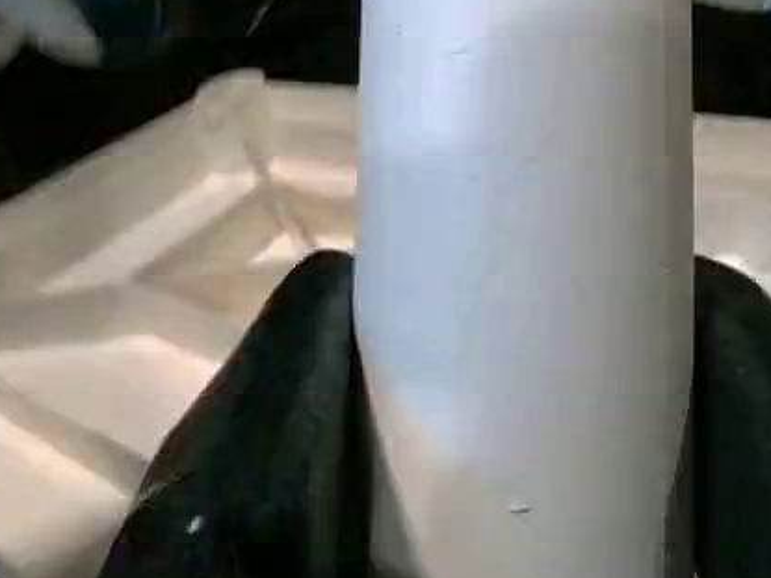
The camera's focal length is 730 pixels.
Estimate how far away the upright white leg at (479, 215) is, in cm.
8.3
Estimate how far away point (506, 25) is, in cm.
8.0
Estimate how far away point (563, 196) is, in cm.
7.7
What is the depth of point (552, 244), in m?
0.08
